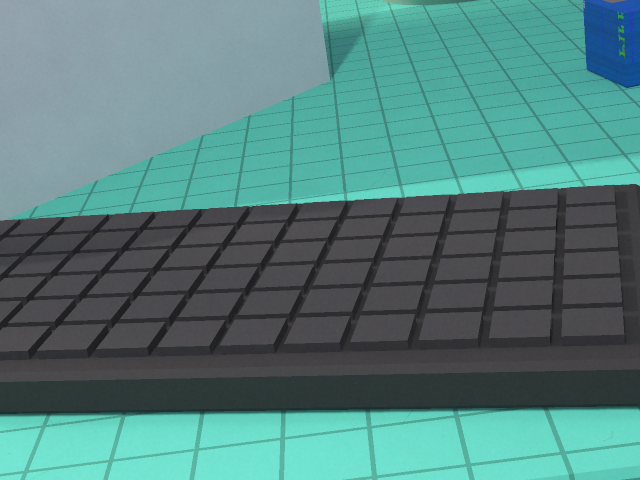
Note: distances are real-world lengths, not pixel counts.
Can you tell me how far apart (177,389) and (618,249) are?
14.2cm

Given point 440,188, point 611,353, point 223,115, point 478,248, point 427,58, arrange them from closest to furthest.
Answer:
point 611,353
point 478,248
point 440,188
point 223,115
point 427,58

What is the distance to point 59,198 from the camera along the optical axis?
52.3 cm

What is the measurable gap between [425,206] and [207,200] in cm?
12.5

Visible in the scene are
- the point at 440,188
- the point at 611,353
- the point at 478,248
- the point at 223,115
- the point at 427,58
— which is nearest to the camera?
the point at 611,353

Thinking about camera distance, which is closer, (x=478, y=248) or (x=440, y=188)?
(x=478, y=248)

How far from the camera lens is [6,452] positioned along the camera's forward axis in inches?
12.50

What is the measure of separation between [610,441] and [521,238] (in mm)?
96

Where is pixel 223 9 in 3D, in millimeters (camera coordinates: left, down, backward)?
(50, -119, -586)

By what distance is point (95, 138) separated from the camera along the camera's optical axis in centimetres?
53.7

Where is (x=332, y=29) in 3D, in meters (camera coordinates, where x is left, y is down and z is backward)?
(-0.009, -0.146, -0.788)

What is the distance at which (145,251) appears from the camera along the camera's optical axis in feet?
1.307

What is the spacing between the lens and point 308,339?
31.8cm

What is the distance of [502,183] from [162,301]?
0.545ft

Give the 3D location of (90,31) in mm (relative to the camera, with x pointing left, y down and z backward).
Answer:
(106, -96, -525)

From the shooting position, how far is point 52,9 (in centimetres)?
50.8

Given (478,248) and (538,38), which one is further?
(538,38)

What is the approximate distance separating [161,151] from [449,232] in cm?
23.1

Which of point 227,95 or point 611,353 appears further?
point 227,95

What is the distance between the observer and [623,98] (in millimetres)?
544

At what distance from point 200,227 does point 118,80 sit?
0.156m

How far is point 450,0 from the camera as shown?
810 mm

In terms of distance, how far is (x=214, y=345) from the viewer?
0.327 m
